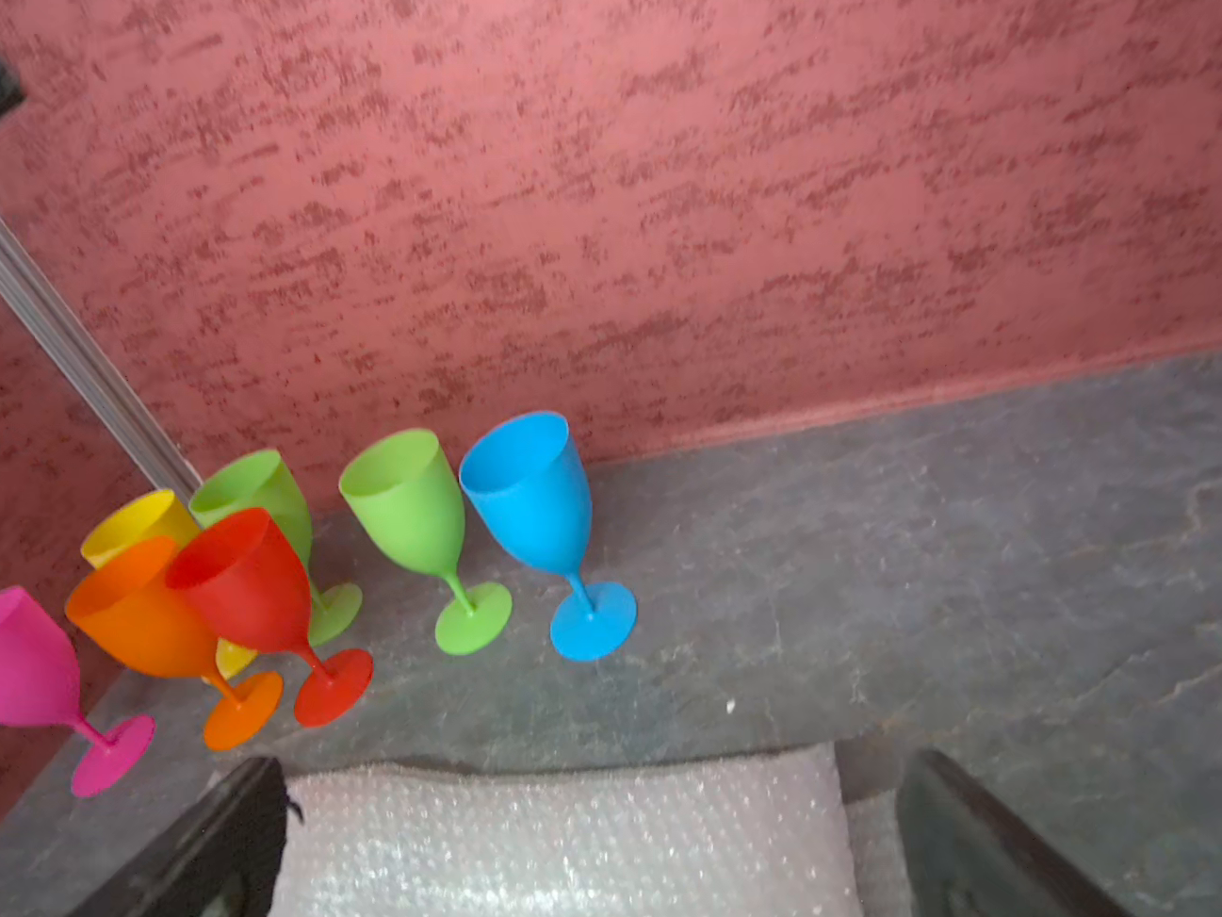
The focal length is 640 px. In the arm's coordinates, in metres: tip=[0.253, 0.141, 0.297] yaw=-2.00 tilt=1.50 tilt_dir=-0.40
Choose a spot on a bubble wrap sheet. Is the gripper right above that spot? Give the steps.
Bubble wrap sheet: at (569, 883)
Going straight down, the gripper lands: below the image
Gap right in the image ≈ -0.106 m
Gap up in the image ≈ 0.123 m
Image right, in the arm's axes = (cos(yaw), sin(yaw)) = (cos(-2.00), sin(-2.00)) = (-0.416, -0.909)
Image up, in the arm's axes = (-sin(yaw), cos(yaw)) = (0.909, -0.416)
Move = gap right × image right + gap up × image up = -0.106 × (-0.416, -0.909) + 0.123 × (0.909, -0.416) = (0.156, 0.045) m
Target = tip + move = (0.253, 0.141) + (0.156, 0.045) = (0.409, 0.186) m
Length of the move = √(0.156² + 0.045²) = 0.162 m
Lined up (within 0.02 m)? 0.162 ≥ 0.02, so no
